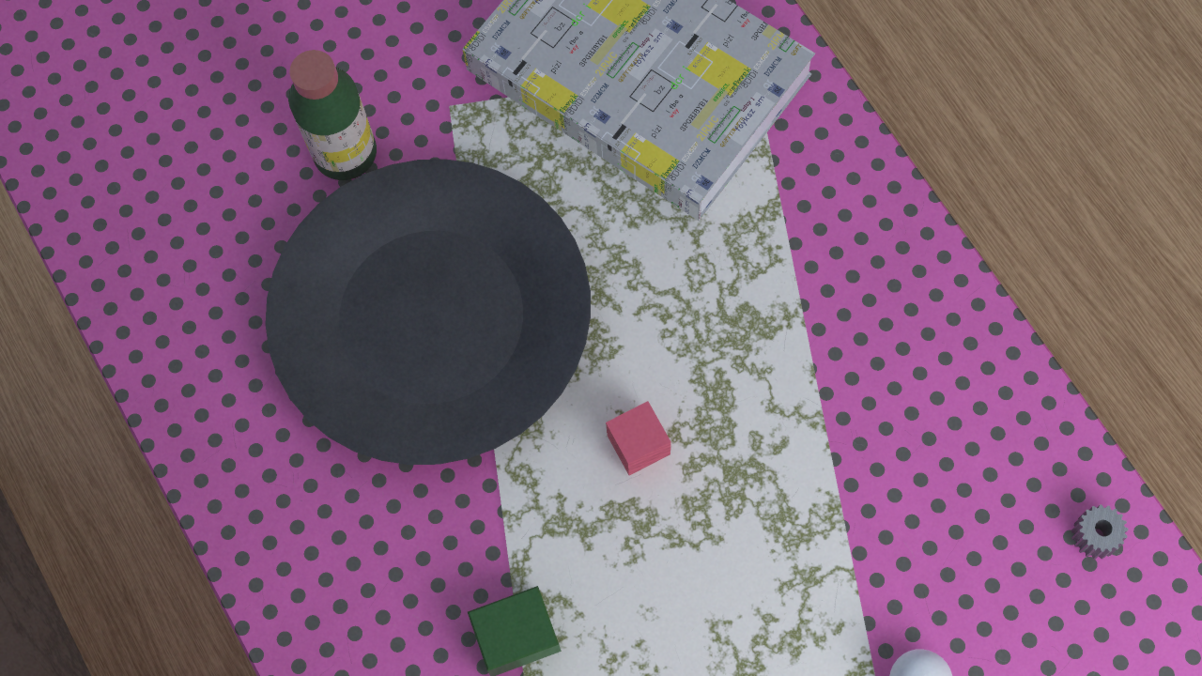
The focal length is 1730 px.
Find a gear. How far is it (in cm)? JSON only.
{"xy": [1105, 525], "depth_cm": 113.4}
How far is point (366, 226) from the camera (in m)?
1.226
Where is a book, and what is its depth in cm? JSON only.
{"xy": [646, 83], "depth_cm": 123.2}
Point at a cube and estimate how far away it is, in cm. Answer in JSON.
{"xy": [639, 437], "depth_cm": 114.5}
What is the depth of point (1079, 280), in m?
1.949
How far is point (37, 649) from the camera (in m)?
1.680
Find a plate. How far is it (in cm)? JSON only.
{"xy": [428, 312], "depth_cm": 120.9}
